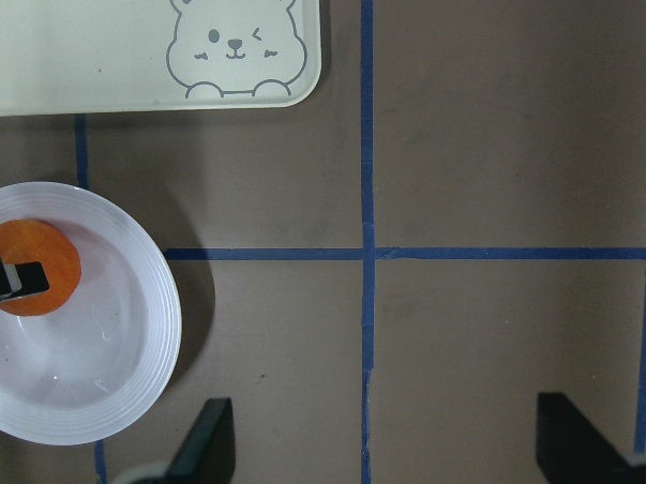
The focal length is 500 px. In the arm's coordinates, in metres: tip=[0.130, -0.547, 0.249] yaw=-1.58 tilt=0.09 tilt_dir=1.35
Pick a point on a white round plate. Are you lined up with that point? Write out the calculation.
White round plate: pixel (84, 366)
Where the gripper would land: (388, 273)
Offset right in the image: about -0.263 m
Offset up in the image: about -0.079 m
Image right, in the arm's axes = (cos(yaw), sin(yaw)) = (cos(-1.58), sin(-1.58)) = (-0.009, -1.000)
Image up, in the arm's axes = (-sin(yaw), cos(yaw)) = (1.000, -0.009)
Move = offset right * image right + offset up * image up = -0.263 * (-0.009, -1.000) + (-0.079) * (1.000, -0.009) = (-0.077, 0.264) m
New position = tip + move = (0.130, -0.547) + (-0.077, 0.264) = (0.053, -0.283) m
Distance to move = sqrt((-0.077)^2 + 0.264^2) = 0.275 m
Lined up (within 0.02 m)? 0.275 >= 0.02, so no
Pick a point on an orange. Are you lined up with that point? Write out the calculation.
Orange: pixel (27, 240)
Where the gripper would land: (388, 273)
Offset right in the image: about -0.281 m
Offset up in the image: about 0.034 m
Image right, in the arm's axes = (cos(yaw), sin(yaw)) = (cos(-1.58), sin(-1.58)) = (-0.009, -1.000)
Image up, in the arm's axes = (-sin(yaw), cos(yaw)) = (1.000, -0.009)
Move = offset right * image right + offset up * image up = -0.281 * (-0.009, -1.000) + 0.034 * (1.000, -0.009) = (0.037, 0.281) m
New position = tip + move = (0.130, -0.547) + (0.037, 0.281) = (0.167, -0.266) m
Distance to move = sqrt(0.037^2 + 0.281^2) = 0.283 m
Lined up (within 0.02 m)? 0.283 >= 0.02, so no
